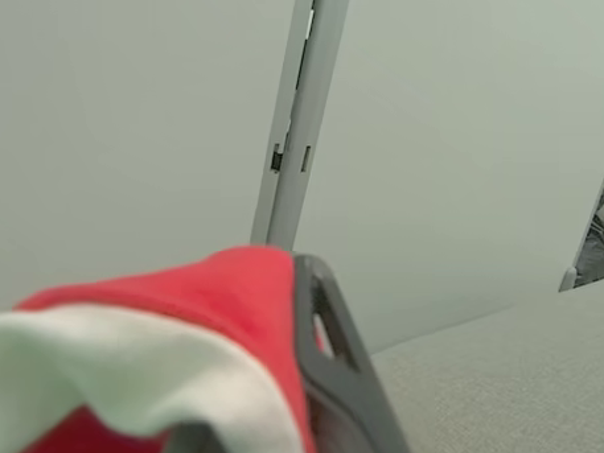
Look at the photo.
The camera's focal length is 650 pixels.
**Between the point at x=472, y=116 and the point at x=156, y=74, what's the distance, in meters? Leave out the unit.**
0.600

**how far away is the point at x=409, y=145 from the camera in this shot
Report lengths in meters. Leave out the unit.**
0.973

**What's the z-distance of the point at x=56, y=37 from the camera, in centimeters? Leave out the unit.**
55.6

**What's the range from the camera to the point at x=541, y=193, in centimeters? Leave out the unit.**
134.2

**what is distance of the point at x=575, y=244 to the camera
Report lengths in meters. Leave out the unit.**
1.565

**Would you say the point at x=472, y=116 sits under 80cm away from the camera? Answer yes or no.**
no

